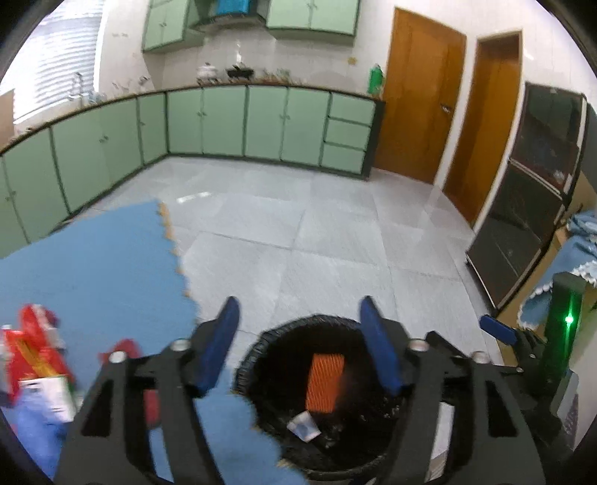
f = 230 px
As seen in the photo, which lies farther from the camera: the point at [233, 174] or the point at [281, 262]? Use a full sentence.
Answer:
When the point at [233, 174] and the point at [281, 262] are compared by camera distance, the farther is the point at [233, 174].
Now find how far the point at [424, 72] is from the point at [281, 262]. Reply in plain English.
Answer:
Straight-line distance, the point at [281, 262] to the point at [424, 72]: 2.47 m.
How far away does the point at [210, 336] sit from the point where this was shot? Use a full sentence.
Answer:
The range from the camera to the point at [210, 336] is 0.08 m.
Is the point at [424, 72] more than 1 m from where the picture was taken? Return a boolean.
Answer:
True
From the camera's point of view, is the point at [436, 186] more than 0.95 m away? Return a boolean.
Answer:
True
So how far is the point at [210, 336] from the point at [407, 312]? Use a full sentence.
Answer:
The Euclidean distance from the point at [210, 336] to the point at [407, 312] measures 0.94 m.
